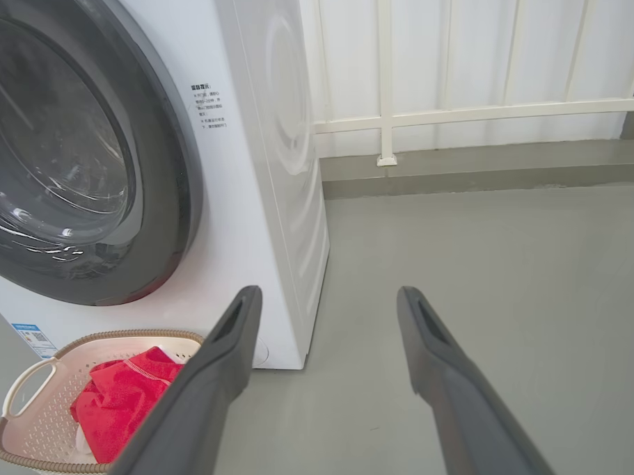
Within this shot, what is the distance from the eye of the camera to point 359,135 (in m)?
1.15

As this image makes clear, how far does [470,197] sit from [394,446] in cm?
77.5

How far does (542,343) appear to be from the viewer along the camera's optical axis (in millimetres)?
574

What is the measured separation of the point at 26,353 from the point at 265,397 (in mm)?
594

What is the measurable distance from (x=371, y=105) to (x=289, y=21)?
0.60 m

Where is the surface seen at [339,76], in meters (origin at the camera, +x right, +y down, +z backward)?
(0.067, -0.505, -1.064)

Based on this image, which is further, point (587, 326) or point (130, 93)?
point (587, 326)

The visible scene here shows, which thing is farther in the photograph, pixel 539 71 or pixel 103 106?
pixel 539 71

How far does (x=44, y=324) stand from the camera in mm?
610

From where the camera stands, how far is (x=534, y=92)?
1052 mm

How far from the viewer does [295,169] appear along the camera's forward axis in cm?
56.1

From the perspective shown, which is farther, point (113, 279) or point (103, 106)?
point (113, 279)

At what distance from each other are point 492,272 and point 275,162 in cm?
54.9

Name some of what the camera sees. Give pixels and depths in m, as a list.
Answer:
- basket (26, 409): 0.476 m
- washing machine (271, 165): 0.444 m
- white railing (500, 108): 1.027 m

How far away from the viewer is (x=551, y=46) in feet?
3.22

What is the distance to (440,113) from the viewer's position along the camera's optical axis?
3.383 feet

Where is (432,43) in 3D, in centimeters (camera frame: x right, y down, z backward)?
(34.1, -57.9, -101.0)

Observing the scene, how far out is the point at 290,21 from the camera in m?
0.55
